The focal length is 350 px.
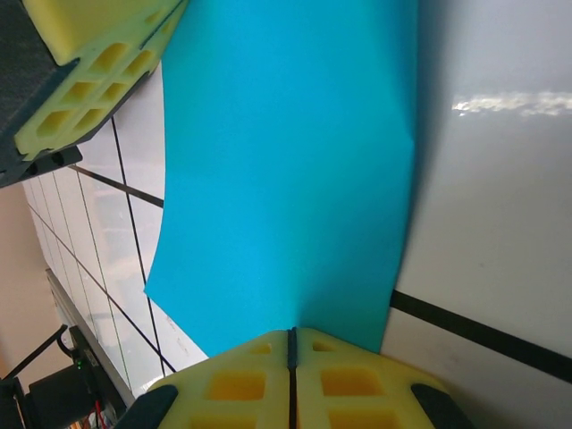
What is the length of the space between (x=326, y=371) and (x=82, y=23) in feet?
0.276

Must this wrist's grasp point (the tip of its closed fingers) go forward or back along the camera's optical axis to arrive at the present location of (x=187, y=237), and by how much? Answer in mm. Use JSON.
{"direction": "forward", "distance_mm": 36}

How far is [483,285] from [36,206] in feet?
1.920

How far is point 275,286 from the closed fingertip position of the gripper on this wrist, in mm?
17

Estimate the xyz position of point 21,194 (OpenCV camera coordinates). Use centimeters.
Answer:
(-43.1, -3.9, 57.1)

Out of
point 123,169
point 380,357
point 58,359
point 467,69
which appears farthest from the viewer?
point 58,359

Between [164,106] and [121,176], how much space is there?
0.248 ft

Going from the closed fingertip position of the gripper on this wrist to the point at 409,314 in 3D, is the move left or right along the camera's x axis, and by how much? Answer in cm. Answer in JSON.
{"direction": "right", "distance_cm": 2.2}

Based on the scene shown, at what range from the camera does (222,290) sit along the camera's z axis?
120mm

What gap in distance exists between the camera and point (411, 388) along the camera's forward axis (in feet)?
0.201

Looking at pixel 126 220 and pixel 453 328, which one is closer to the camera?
pixel 453 328

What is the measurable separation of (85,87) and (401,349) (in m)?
0.097

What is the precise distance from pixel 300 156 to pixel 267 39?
2.5cm

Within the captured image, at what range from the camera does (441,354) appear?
0.064 m

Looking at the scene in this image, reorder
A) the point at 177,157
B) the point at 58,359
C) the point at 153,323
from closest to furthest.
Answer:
the point at 177,157 → the point at 153,323 → the point at 58,359

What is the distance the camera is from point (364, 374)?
70mm

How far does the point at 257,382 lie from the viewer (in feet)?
0.231

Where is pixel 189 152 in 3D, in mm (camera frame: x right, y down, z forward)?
(-30, -20, 109)

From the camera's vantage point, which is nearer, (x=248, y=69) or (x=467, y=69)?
(x=467, y=69)

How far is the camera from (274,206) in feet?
0.283

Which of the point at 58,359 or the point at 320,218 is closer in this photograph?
the point at 320,218

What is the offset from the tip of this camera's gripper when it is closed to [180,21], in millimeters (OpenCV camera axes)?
(-30, -88, 1)

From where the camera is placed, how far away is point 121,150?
0.165 meters

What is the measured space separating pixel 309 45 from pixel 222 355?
0.212 ft

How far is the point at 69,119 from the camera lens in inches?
3.71

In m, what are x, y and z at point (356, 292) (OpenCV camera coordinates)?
(0.015, 0.016, 0.075)

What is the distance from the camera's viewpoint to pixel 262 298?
0.103 meters
